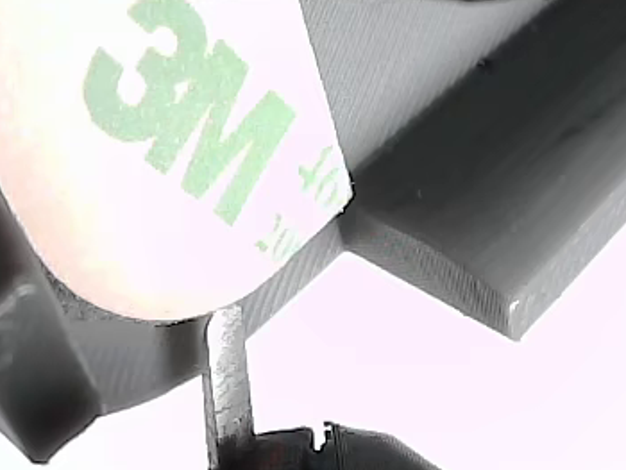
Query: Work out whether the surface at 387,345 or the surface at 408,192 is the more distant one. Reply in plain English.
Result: The surface at 387,345, by depth.
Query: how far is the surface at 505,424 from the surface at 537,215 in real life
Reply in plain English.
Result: 19.7 centimetres
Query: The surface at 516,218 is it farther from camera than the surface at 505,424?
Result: no
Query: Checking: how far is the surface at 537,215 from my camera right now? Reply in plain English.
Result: The surface at 537,215 sits about 11.8 centimetres away.
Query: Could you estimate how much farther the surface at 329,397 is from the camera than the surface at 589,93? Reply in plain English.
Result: Something like 11.1 centimetres.
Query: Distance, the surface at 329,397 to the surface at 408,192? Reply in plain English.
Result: Around 12.3 centimetres.
